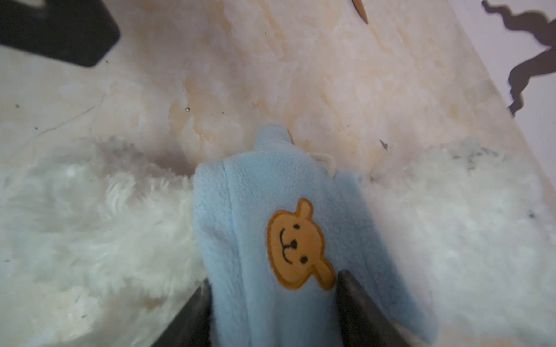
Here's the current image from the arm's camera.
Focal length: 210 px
Operator: How far does the spot at pixel (322, 123) lie from the point of view of this shot?
A) 45 centimetres
B) 22 centimetres
Robot: B
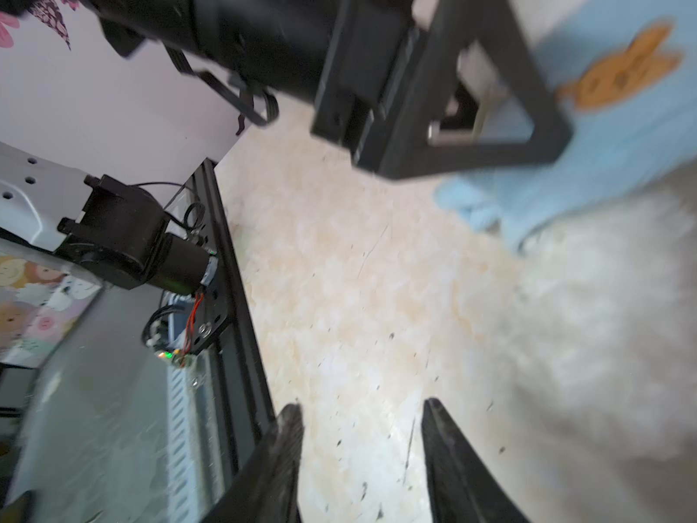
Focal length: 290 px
Operator: How far does the spot at pixel (389, 505) lie from the point of view of this shot?
A) 6 centimetres
B) 18 centimetres
C) 32 centimetres
D) 10 centimetres
Robot: B
